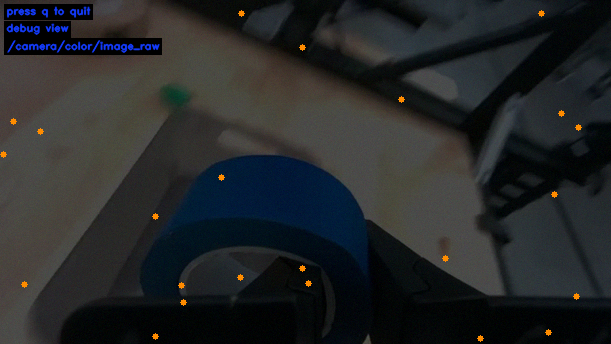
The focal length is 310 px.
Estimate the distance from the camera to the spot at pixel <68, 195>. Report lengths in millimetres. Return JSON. {"answer_mm": 269}
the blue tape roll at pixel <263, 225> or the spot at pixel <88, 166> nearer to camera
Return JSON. {"answer": "blue tape roll at pixel <263, 225>"}
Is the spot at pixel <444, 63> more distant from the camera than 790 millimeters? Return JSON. {"answer": false}
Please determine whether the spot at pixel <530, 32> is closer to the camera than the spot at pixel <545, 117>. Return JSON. {"answer": true}
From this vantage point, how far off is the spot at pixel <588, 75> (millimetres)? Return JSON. {"answer_mm": 3526}
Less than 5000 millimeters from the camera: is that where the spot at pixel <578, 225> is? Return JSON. {"answer": true}
